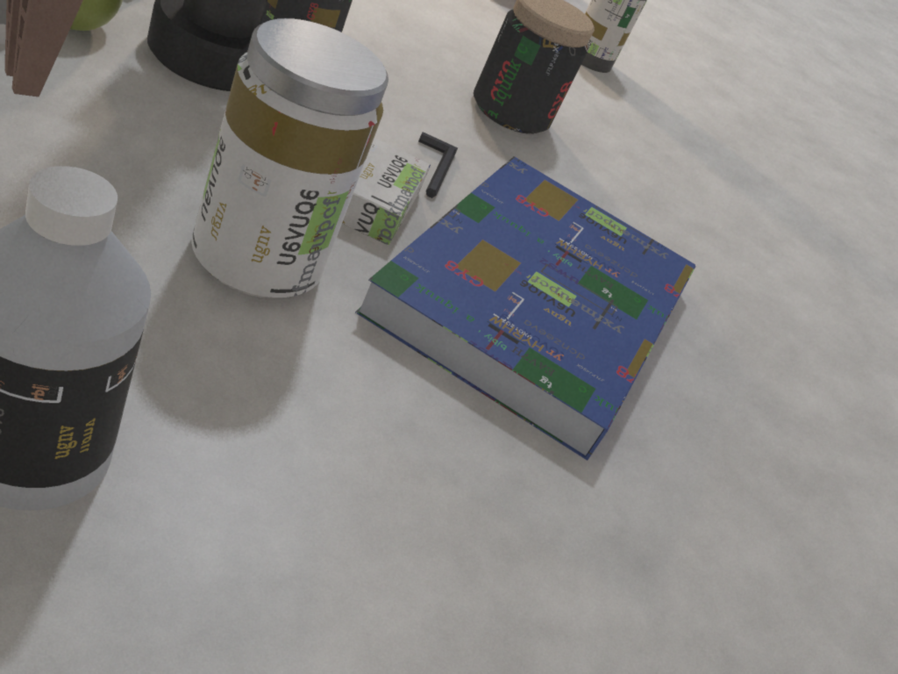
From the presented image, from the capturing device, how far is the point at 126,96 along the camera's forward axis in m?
0.678

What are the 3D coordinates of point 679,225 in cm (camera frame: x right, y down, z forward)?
(19.8, -9.5, 85.0)

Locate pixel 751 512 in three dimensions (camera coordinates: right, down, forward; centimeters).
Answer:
(18.2, 10.6, 59.5)

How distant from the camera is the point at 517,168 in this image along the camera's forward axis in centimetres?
75.6

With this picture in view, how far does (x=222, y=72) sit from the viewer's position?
718 millimetres

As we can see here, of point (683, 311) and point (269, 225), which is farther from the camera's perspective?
point (683, 311)

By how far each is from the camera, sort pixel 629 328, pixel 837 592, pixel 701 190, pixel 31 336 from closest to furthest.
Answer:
pixel 31 336 < pixel 837 592 < pixel 629 328 < pixel 701 190

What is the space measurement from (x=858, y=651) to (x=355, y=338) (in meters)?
0.329

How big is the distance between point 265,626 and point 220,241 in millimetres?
225

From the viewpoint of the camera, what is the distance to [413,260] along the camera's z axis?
2.006 feet

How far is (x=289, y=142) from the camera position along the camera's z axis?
0.503 m

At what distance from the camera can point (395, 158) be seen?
70.0cm

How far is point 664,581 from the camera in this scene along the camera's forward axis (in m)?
0.524

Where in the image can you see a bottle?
(65,339)

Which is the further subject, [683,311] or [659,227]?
[659,227]

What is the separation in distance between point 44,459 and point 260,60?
22.1 cm

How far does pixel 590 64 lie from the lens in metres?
1.049

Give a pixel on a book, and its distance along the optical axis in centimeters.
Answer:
(533,301), 62.7 centimeters

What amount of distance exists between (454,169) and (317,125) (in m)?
0.288
